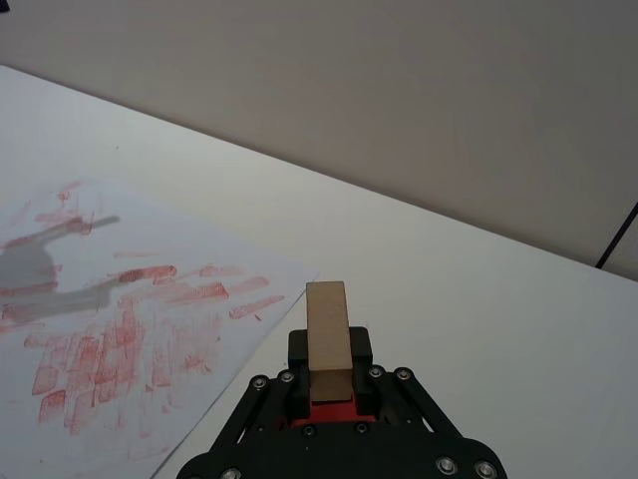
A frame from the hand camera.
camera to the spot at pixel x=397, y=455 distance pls 9.9 centimeters from the camera.
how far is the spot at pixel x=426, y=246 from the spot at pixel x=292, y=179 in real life It comes to 16.0 centimeters.
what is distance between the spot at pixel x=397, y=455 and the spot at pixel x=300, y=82 Looks like 39.5 centimeters.
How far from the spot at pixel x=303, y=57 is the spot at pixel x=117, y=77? I get 30.2 centimeters.
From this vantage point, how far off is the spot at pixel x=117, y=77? Maybe 54.3 centimeters.
